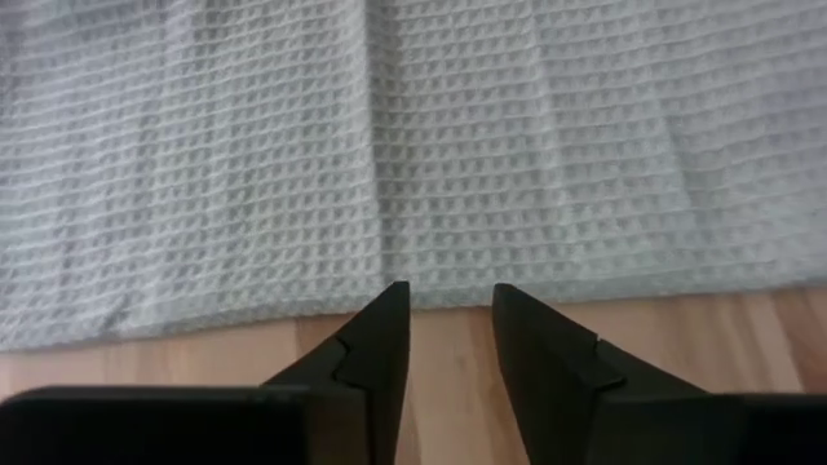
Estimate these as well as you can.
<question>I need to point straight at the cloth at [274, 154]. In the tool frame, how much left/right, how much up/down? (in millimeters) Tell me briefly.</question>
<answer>Shift 72 millimeters to the left and 27 millimeters up.</answer>
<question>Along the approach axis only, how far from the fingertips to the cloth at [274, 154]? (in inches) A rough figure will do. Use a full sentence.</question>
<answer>To be level with the cloth at [274, 154], the gripper must still advance 3 inches.</answer>
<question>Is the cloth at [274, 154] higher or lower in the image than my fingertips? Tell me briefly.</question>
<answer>In the image, the cloth at [274, 154] appears higher than the fingertips.</answer>
